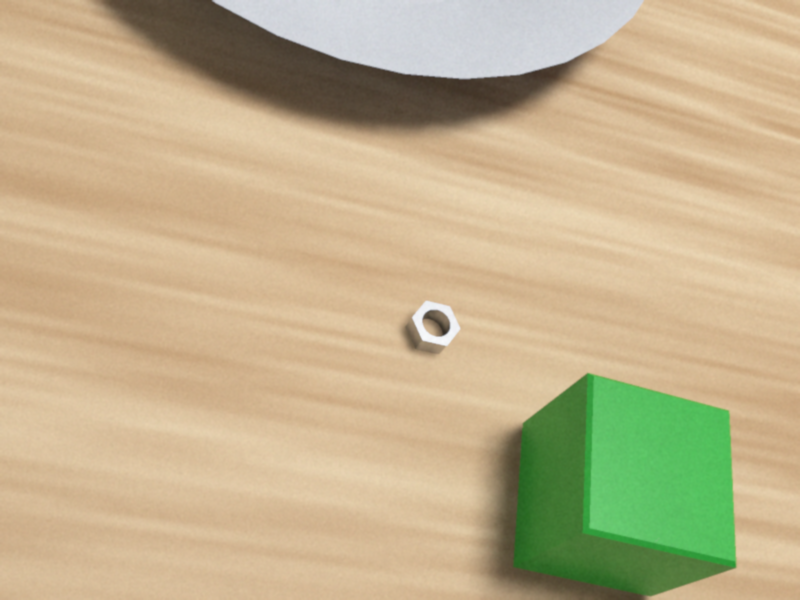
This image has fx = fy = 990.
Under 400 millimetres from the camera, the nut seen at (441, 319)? Yes
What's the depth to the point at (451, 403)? 212 millimetres
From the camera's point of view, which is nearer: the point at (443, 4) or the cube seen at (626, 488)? The cube seen at (626, 488)
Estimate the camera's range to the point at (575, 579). 202 millimetres
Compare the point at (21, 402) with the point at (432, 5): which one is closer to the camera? The point at (21, 402)
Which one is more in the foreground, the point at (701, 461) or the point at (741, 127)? The point at (701, 461)
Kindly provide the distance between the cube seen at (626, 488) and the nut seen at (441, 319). 58 millimetres
